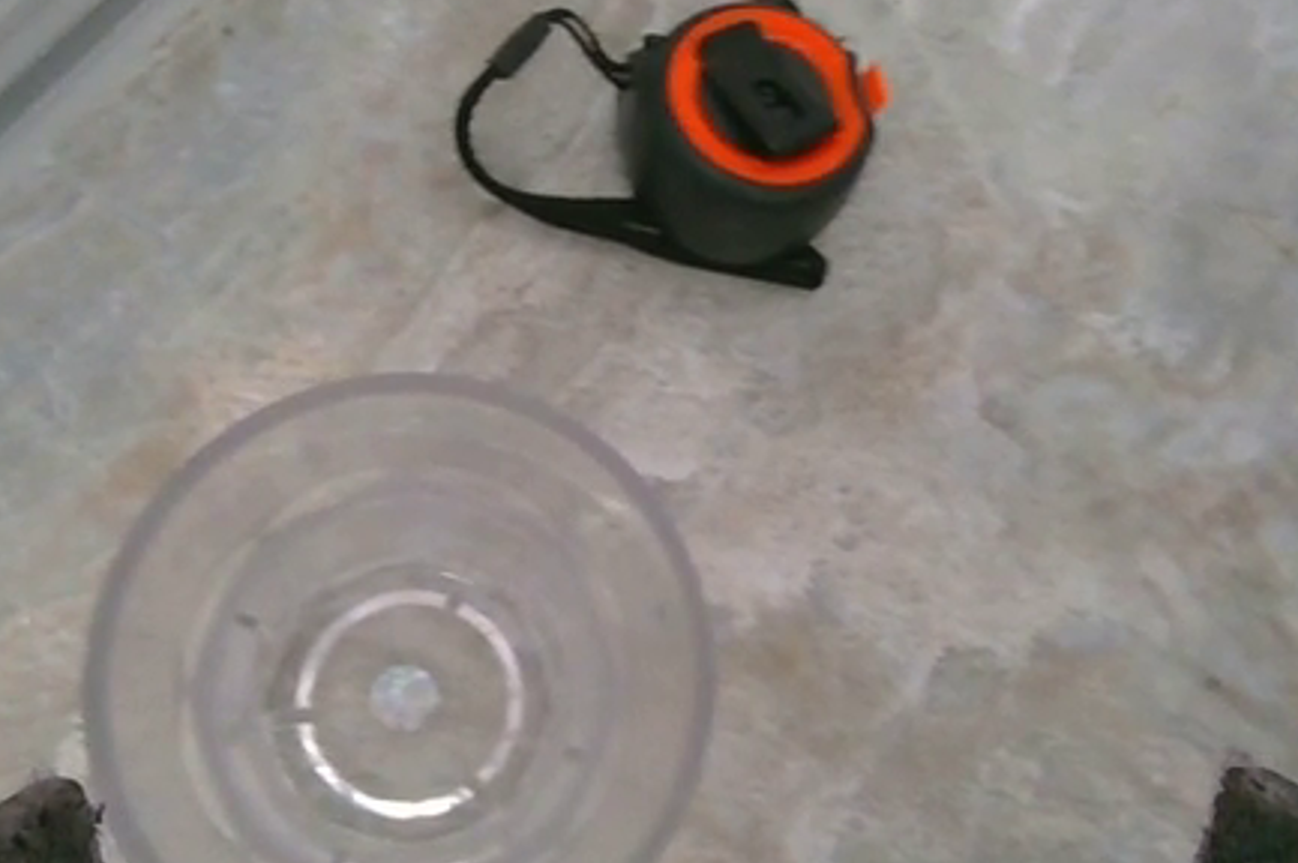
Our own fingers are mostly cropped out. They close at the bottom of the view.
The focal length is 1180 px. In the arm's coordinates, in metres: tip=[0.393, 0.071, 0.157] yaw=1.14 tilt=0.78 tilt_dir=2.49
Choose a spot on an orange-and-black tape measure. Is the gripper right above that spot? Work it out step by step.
Orange-and-black tape measure: at (744, 130)
Going straight down, the gripper lands at: (534, 812)
Offset right in the picture ≈ 0.048 m
Offset up in the picture ≈ 0.138 m
Picture right, in the arm's axes = (cos(yaw), sin(yaw)) = (cos(1.14), sin(1.14)) = (0.418, 0.909)
Picture up, in the arm's axes = (-sin(yaw), cos(yaw)) = (-0.909, 0.418)
Move = offset right * picture right + offset up * picture up = 0.048 * (0.418, 0.909) + 0.138 * (-0.909, 0.418) = (-0.105, 0.101) m
New position = tip + move = (0.393, 0.071) + (-0.105, 0.101) = (0.288, 0.172) m
Length of the move = sqrt((-0.105)^2 + 0.101^2) = 0.146 m
Lined up (within 0.02 m)? 0.146 >= 0.02, so no
